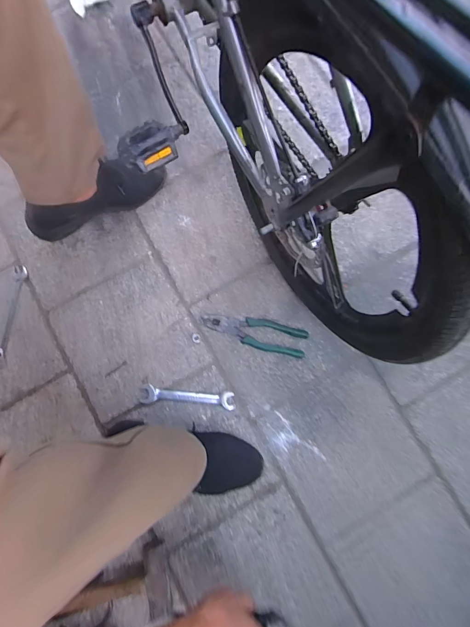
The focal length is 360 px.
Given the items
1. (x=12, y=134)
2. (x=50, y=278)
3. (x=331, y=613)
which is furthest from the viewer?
(x=50, y=278)

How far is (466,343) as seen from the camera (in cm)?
67.9

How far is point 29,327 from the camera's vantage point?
2.336 feet

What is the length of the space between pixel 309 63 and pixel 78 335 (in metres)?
0.751

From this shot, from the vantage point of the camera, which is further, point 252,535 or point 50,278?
point 50,278

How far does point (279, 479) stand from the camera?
664 mm

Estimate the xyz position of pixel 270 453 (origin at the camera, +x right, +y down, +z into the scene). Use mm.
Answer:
(65, 257, 669)

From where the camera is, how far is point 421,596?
23.89 inches

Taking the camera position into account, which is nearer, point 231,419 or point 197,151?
point 231,419

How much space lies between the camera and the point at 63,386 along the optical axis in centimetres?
69.2

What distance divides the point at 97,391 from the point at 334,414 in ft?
1.458

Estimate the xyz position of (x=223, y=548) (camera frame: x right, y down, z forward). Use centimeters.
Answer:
(-2.0, 41.2, 64.1)

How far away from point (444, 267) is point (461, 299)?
33 mm

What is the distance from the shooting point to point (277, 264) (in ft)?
2.339

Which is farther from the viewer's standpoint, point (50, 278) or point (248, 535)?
point (50, 278)

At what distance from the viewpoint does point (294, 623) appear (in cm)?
59.3

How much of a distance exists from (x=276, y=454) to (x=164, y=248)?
453 mm

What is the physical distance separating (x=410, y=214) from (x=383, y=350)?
36.8 centimetres

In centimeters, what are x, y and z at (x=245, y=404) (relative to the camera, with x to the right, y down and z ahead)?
(1.9, 17.0, 68.4)

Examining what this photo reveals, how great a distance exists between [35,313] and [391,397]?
0.702 metres

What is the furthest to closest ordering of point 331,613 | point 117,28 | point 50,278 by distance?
1. point 117,28
2. point 50,278
3. point 331,613

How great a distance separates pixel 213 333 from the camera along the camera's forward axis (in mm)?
703

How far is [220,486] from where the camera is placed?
2.060 ft
